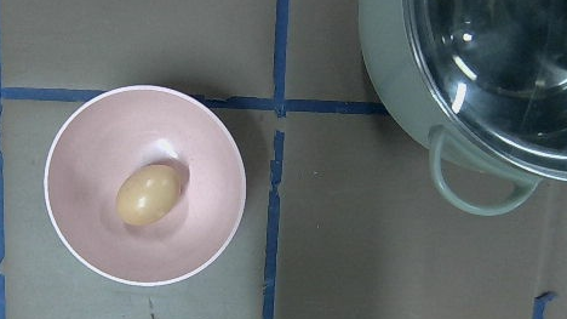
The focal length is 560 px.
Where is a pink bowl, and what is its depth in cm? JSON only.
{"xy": [129, 129], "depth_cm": 46.0}
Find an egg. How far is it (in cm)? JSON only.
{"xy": [148, 193], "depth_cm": 44.6}
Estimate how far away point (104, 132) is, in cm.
45.0
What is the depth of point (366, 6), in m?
0.38
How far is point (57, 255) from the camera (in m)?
0.49
